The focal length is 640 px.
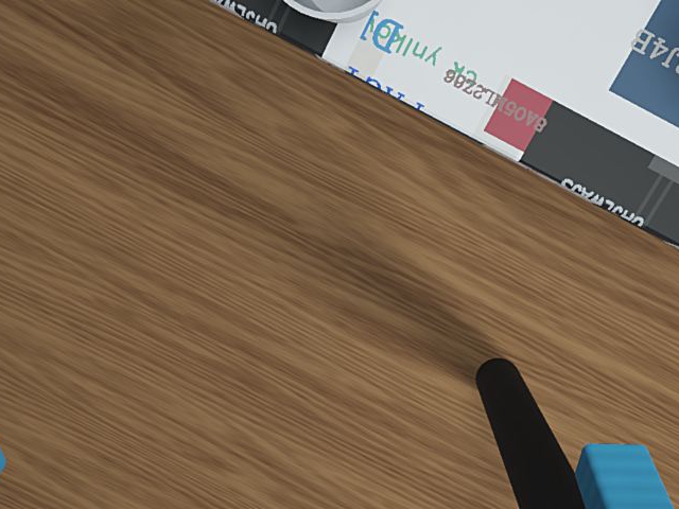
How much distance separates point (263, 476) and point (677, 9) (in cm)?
122.9

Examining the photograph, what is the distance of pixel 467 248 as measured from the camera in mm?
1254

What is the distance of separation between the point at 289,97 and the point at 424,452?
0.776m

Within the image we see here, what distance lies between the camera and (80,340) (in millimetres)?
1354

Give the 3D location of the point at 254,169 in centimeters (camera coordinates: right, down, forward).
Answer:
(-16.8, -16.8, 126.0)

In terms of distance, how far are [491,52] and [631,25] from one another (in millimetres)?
85

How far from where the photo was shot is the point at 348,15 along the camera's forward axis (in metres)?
0.324

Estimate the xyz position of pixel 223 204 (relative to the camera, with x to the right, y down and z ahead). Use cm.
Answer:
(-23.1, -10.0, 127.7)

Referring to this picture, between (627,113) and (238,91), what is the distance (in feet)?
3.106

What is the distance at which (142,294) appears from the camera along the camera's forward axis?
1324mm

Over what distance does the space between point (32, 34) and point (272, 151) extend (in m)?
0.513

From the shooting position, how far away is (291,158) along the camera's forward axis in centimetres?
125.1

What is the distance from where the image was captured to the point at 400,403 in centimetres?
132.2

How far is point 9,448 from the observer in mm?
1411

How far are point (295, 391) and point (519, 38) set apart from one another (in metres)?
1.051

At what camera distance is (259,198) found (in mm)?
1270

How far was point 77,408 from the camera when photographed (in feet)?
4.533

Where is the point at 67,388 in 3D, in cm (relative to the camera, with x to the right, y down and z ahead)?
(-58.0, 28.6, 137.5)
